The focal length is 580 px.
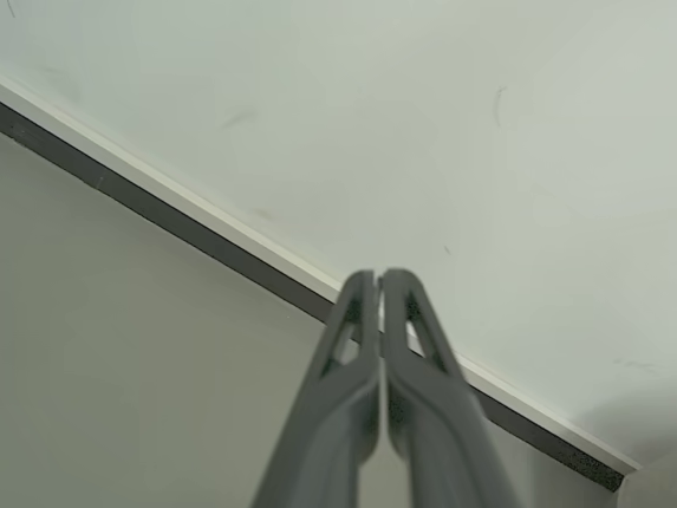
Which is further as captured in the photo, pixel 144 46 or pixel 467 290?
pixel 467 290

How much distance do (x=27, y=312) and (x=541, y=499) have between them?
0.663 meters

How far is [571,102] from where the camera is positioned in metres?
0.533

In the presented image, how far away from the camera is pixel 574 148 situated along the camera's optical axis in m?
0.559

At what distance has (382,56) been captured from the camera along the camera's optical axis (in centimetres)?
54.5

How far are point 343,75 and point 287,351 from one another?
1.091ft

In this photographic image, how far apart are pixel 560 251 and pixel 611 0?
26.6 centimetres

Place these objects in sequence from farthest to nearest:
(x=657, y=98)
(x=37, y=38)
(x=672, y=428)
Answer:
1. (x=672, y=428)
2. (x=37, y=38)
3. (x=657, y=98)

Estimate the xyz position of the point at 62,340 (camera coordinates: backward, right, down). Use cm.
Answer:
(-56.9, -26.7, 8.4)

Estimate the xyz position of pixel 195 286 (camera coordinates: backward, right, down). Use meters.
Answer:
(-0.695, -0.169, 0.039)

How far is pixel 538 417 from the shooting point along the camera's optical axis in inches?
30.64

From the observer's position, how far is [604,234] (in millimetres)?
608

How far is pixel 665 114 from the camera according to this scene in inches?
20.50

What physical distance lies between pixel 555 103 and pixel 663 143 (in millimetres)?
113

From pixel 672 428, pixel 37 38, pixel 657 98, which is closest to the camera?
pixel 657 98

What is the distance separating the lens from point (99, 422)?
21.24 inches

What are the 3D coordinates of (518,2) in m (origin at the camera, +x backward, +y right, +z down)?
(-0.492, 0.157, -0.220)

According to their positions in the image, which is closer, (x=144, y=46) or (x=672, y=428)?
(x=144, y=46)

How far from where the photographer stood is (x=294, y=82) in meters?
0.579

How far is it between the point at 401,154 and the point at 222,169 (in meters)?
0.205

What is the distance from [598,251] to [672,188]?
101 mm

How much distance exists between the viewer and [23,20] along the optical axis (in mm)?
598
